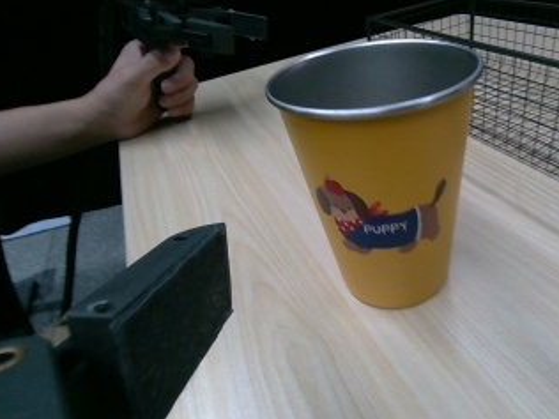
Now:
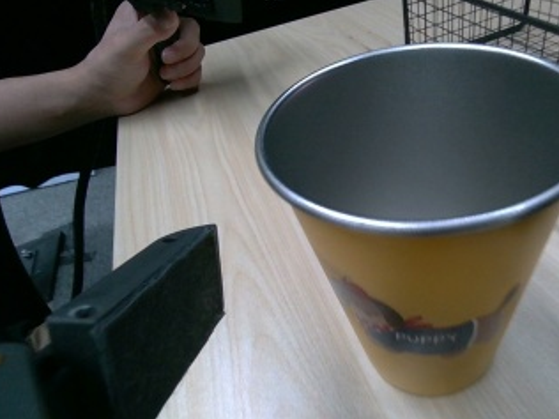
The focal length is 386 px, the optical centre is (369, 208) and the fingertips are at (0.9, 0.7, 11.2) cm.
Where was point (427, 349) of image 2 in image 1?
[388, 240]
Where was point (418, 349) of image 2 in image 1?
[381, 242]
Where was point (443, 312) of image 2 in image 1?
[394, 198]
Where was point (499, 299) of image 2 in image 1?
[433, 190]
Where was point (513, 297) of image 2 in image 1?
[444, 194]
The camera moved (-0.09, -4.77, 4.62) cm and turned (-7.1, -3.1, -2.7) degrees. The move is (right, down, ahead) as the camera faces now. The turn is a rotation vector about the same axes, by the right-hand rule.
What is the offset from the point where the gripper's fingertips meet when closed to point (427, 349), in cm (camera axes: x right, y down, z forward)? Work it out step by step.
Same point in image 1: (388, 240)
Lens distortion: small
With the camera's turn undone = (388, 240) rotated by (7.1, 3.1, 2.7) degrees = (409, 193)
Parallax in y = 193 - 349 = -156 px
Pixels from centre = 193 - 208 = -15 px
Depth = (focal length * move down - pixels from centre * move ahead) / parallax = (386 * (-4.77) - (-15) * 4.62) / (-156) = (-1841.22 - (-69.3)) / (-156) = -1771.92 / (-156) = 11.4 cm
Right of the camera = (x - centre x) * depth / focal length = (427 - 369) * 11.4 / 386 = 1.7 cm
Down from the camera = (y - centre y) * depth / focal length = (349 - 208) * 11.4 / 386 = 4.2 cm
From the fingertips = (right, down, depth) - fingertips = (1.7, 4.2, 11.4) - (0.9, 0.7, 11.2) = (0.8, 3.5, 0.2) cm
Between the fingers? no
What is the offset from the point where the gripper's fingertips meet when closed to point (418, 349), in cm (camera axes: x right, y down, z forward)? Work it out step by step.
Same point in image 1: (381, 242)
Lens distortion: small
With the camera's turn undone = (381, 242) rotated by (7.1, 3.1, 2.7) degrees = (401, 195)
Parallax in y = 195 - 349 = -154 px
Pixels from centre = 195 - 208 = -13 px
Depth = (focal length * move down - pixels from centre * move ahead) / parallax = (386 * (-4.77) - (-13) * 4.62) / (-154) = (-1841.22 - (-60.06)) / (-154) = -1781.16 / (-154) = 11.6 cm
Right of the camera = (x - centre x) * depth / focal length = (418 - 369) * 11.6 / 386 = 1.5 cm
Down from the camera = (y - centre y) * depth / focal length = (349 - 208) * 11.6 / 386 = 4.2 cm
From the fingertips = (right, down, depth) - fingertips = (1.5, 4.2, 11.6) - (0.9, 0.7, 11.2) = (0.6, 3.5, 0.4) cm
Between the fingers? no
